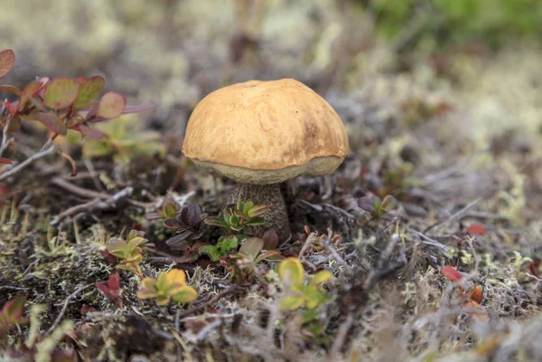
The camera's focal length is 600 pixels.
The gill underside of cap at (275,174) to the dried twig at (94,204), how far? about 117 millimetres
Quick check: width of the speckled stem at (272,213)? about 25 millimetres
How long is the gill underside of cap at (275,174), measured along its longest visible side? about 62 millimetres
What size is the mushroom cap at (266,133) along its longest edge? about 69 millimetres
